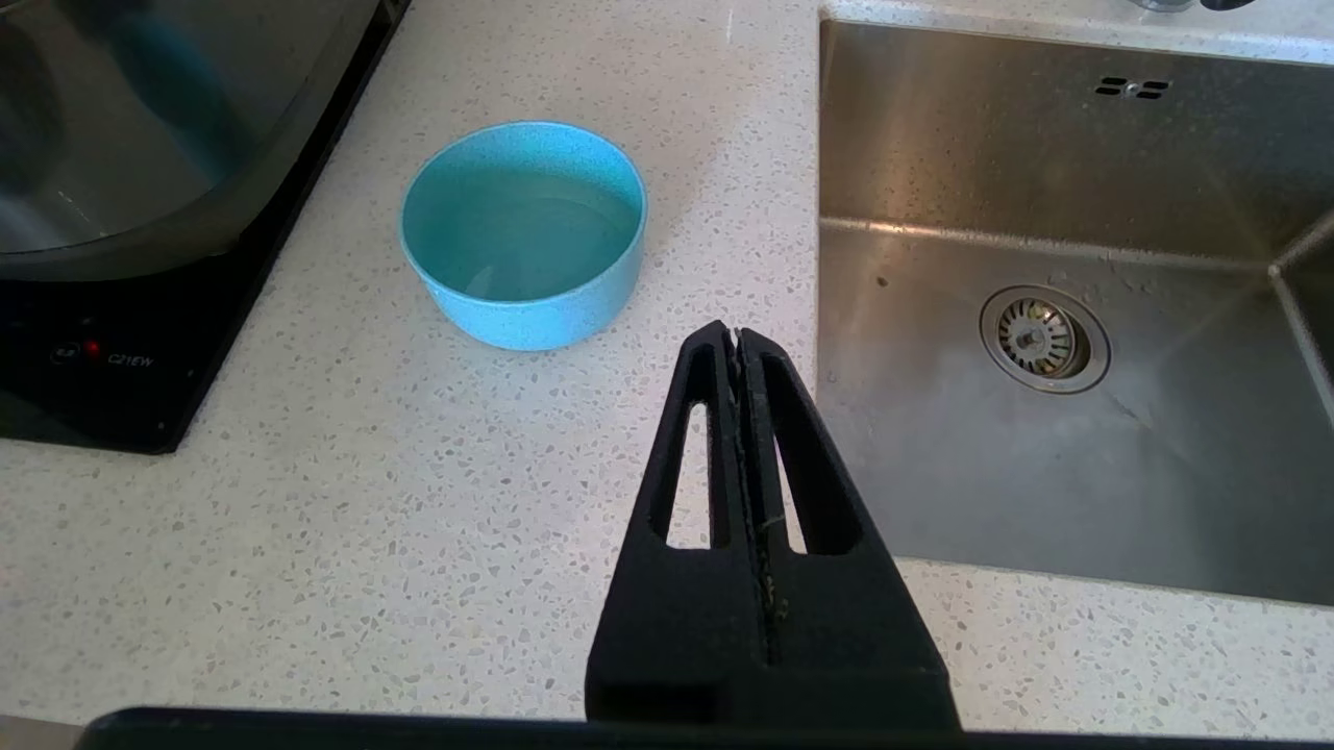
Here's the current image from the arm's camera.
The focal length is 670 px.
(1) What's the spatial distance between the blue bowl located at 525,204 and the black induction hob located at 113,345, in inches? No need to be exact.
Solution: Roughly 8 inches.
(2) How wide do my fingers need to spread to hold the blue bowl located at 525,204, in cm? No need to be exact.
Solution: Something like 11 centimeters.
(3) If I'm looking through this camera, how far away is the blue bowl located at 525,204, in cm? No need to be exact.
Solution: The depth is 35 centimeters.
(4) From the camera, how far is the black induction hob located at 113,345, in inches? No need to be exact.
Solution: It's about 12 inches away.
